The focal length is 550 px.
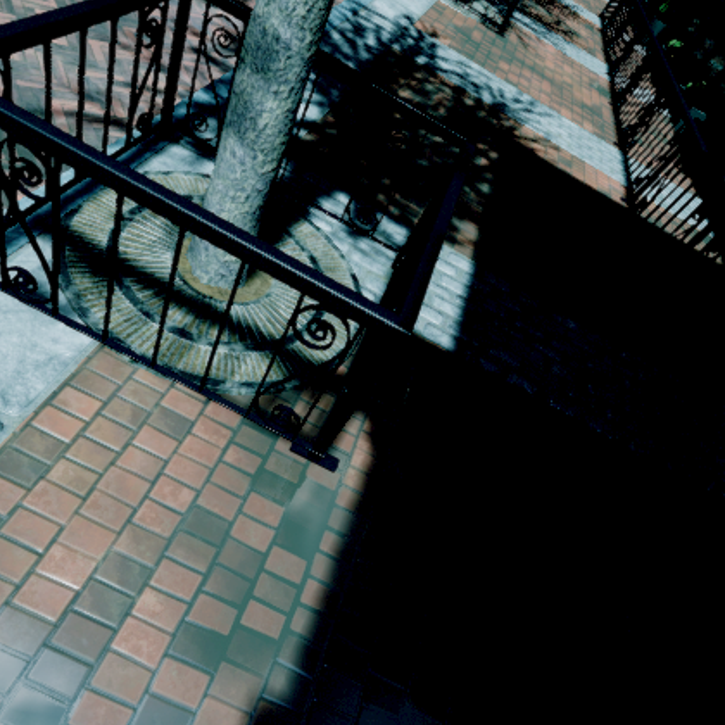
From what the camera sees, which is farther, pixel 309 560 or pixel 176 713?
pixel 309 560

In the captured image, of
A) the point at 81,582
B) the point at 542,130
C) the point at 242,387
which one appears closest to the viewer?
the point at 81,582

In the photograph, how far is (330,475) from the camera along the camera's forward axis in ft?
9.27

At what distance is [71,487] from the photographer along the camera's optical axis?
2.27 metres

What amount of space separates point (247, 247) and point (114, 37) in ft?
5.94

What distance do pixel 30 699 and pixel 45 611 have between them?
0.91ft

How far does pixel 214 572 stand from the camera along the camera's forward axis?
2299 millimetres

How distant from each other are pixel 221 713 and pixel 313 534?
82cm

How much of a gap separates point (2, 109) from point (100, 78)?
2.92 meters

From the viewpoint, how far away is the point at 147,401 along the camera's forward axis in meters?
2.67

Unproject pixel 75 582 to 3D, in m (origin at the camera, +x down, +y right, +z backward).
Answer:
(0.84, -1.09, -2.06)

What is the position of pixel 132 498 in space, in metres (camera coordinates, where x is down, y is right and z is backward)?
(0.58, -0.99, -2.35)

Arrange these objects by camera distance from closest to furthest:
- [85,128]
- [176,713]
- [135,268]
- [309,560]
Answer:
[176,713]
[309,560]
[135,268]
[85,128]

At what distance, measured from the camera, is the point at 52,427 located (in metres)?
2.40

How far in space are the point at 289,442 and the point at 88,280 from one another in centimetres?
138

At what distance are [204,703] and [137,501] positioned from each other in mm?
839

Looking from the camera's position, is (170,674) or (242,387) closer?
(170,674)

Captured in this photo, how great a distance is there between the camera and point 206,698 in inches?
79.1

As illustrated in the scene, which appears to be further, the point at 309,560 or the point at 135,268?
the point at 135,268

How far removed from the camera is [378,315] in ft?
6.84

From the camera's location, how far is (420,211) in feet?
16.1

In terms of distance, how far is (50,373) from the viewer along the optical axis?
2526 millimetres

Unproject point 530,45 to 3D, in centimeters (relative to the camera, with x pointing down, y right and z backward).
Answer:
(-587, 311, -1044)
